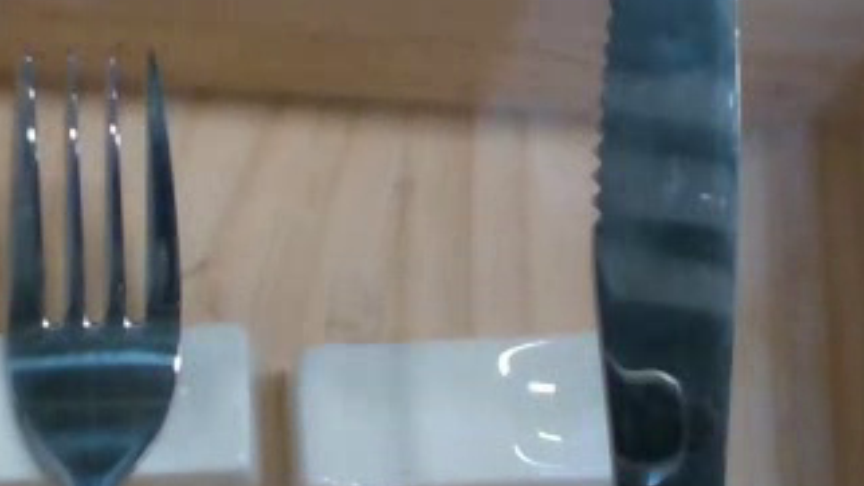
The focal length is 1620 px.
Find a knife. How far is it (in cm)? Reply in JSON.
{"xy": [669, 213], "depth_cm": 16.4}
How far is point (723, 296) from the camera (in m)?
0.165
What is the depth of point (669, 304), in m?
0.166
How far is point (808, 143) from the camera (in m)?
0.365
